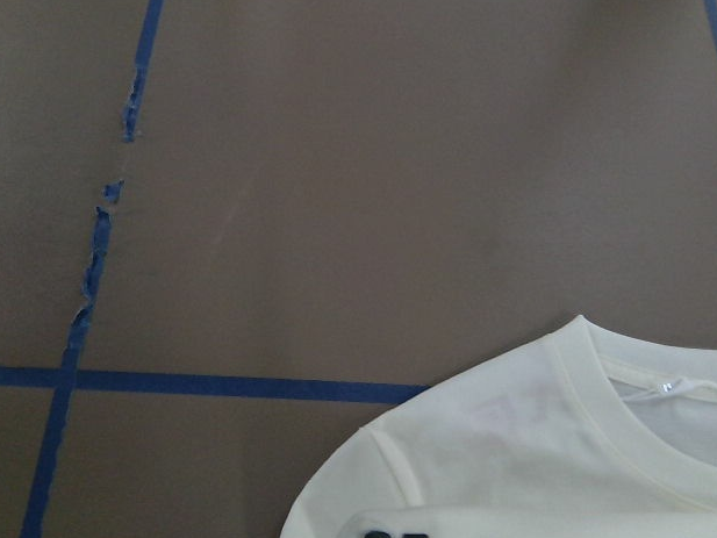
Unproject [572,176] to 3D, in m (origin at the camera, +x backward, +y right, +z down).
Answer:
(-0.332, 0.131, -0.057)

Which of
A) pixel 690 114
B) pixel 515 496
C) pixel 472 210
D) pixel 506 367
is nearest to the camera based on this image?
pixel 515 496

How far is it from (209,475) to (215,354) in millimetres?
60

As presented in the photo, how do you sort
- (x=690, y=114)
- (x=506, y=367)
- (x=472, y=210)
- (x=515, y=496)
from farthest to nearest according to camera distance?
1. (x=690, y=114)
2. (x=472, y=210)
3. (x=506, y=367)
4. (x=515, y=496)

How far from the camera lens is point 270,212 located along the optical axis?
1.037ft

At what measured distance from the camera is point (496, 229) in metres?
0.317

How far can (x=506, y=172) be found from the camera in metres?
0.331

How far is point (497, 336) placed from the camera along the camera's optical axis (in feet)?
0.965

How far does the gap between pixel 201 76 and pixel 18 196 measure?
13.2 centimetres

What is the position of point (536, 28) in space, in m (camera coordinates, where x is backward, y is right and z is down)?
(-0.374, 0.123, -0.166)

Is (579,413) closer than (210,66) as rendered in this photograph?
Yes

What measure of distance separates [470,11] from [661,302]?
232 mm

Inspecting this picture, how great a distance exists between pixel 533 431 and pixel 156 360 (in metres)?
0.197

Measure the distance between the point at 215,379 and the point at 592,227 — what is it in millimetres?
231

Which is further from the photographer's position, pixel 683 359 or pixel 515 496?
pixel 683 359

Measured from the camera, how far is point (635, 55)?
369 mm

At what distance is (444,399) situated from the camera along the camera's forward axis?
276mm

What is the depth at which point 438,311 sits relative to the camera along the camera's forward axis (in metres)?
0.297

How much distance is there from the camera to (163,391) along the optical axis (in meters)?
0.276

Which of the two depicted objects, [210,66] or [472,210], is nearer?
[472,210]

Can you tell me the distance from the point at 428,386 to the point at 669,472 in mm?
128

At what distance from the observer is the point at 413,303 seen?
29.8 cm

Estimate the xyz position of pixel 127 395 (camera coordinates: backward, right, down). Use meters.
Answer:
(-0.275, -0.118, 0.065)
